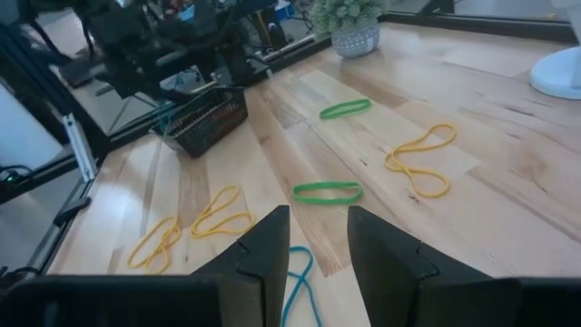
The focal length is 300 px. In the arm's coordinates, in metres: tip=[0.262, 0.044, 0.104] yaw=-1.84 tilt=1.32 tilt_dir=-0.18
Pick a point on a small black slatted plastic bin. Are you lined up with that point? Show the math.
Small black slatted plastic bin: at (206, 118)
Where the gripper would land, going straight down: below the picture
Error right in the picture ≈ -0.185 m
Error up in the picture ≈ 0.351 m
Picture right, in the arm's axes = (cos(yaw), sin(yaw)) = (cos(-1.84), sin(-1.84)) = (-0.266, -0.964)
Picture up, in the arm's axes = (-sin(yaw), cos(yaw)) = (0.964, -0.266)
Move = error right × picture right + error up × picture up = -0.185 × (-0.266, -0.964) + 0.351 × (0.964, -0.266) = (0.388, 0.085) m
Goal = tip + move = (0.262, 0.044) + (0.388, 0.085) = (0.650, 0.129) m
Distance to move = √(0.388² + 0.085²) = 0.397 m
Lined up (within 0.02 m)? 0.397 ≥ 0.02, so no
